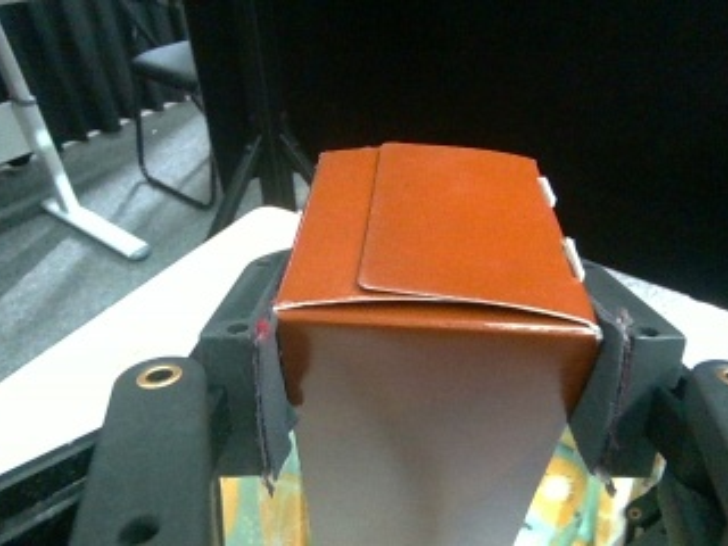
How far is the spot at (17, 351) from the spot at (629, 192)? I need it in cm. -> Approximately 147.6 cm.
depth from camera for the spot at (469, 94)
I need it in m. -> Looks like 1.132 m.
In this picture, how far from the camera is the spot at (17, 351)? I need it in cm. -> Approximately 120.2 cm.
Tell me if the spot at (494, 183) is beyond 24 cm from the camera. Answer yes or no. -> no
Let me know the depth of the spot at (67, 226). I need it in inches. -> The spot at (67, 226) sits about 62.9 in away.
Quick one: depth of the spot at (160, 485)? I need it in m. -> Roughly 0.053 m.
